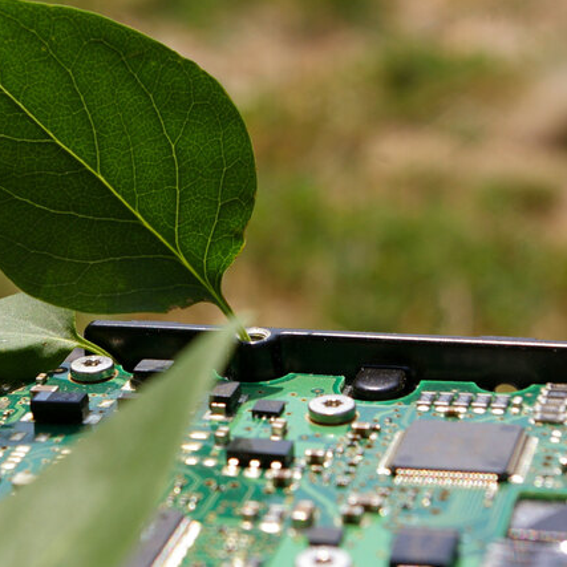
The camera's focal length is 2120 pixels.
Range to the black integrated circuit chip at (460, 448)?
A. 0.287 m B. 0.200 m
B
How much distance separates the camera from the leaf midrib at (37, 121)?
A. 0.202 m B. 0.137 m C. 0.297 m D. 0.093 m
A
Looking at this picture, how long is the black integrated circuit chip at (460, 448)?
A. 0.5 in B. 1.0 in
A
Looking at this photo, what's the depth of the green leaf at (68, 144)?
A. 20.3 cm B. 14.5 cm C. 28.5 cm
A
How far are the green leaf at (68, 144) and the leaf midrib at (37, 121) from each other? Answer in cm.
0.4 cm
